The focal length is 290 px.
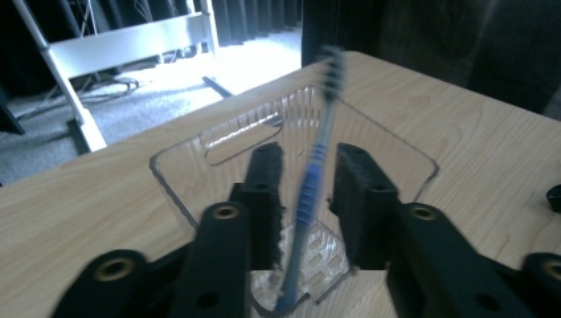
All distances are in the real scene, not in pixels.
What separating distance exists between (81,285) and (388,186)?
0.072 m

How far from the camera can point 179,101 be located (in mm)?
1506

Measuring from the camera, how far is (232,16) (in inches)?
82.77

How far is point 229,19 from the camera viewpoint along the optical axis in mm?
2107

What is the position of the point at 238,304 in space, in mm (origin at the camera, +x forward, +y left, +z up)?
(47, 7, -24)

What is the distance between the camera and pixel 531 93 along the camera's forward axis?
102.1cm

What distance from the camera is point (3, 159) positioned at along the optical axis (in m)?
1.199

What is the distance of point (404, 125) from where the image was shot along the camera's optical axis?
35.1 cm

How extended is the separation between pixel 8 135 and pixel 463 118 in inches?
70.09

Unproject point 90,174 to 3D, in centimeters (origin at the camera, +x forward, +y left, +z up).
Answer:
(29.0, 19.3, -1.5)

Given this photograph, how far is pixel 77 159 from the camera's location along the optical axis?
1.006ft

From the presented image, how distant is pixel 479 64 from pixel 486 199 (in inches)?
43.71

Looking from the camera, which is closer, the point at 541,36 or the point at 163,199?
the point at 163,199

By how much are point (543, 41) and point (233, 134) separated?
123.9 cm

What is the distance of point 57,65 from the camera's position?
1.165 m

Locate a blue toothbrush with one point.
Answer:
(311, 192)

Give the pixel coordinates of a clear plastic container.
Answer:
(173,180)

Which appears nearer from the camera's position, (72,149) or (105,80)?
(72,149)
